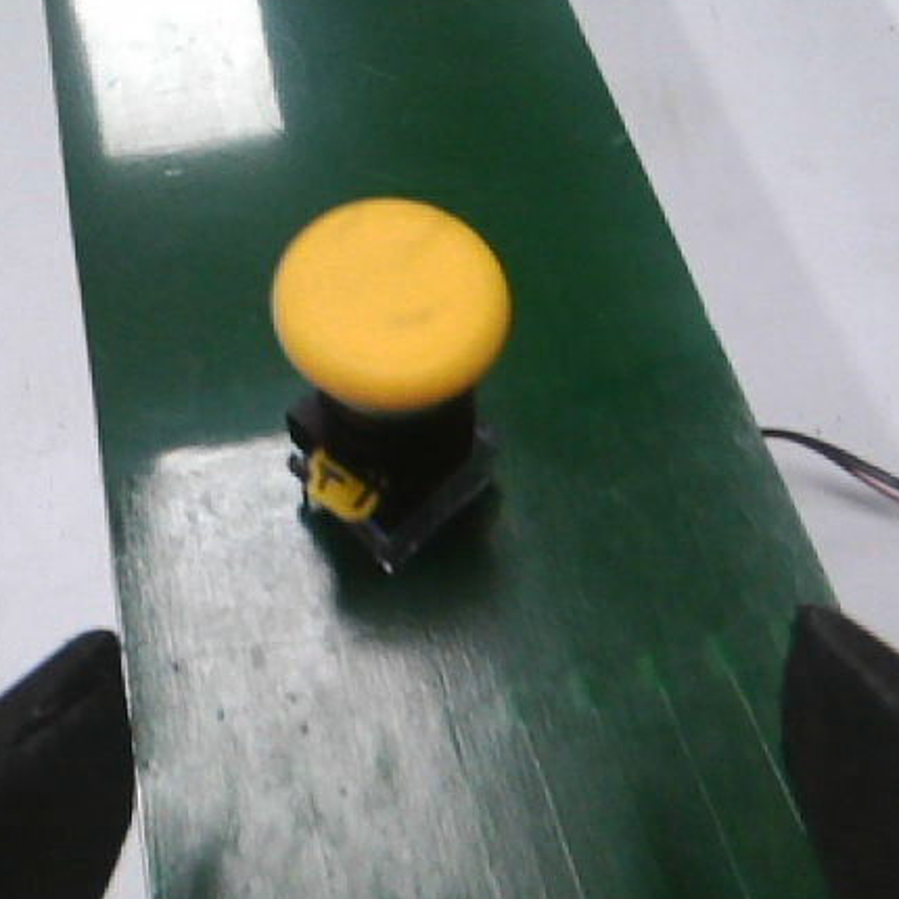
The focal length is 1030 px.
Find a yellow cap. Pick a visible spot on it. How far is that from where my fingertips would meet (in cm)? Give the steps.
Where the fingertips would meet: at (475, 700), depth ≈ 11.7 cm
Yellow cap: at (394, 304), depth ≈ 15.0 cm
Ahead = object depth − fingertip depth = 15.0 − 11.7 = 3.3 cm
Right of the fingertips ≈ -1.1 cm
Down from the fingertips ≈ -4.8 cm
Straight-line distance = √(ahead² + right² + down²) = √(3.3² + (-1.1)² + (-4.8)²) = 5.9 cm
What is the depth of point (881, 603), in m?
0.29
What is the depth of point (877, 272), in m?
0.35
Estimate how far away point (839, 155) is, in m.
0.37
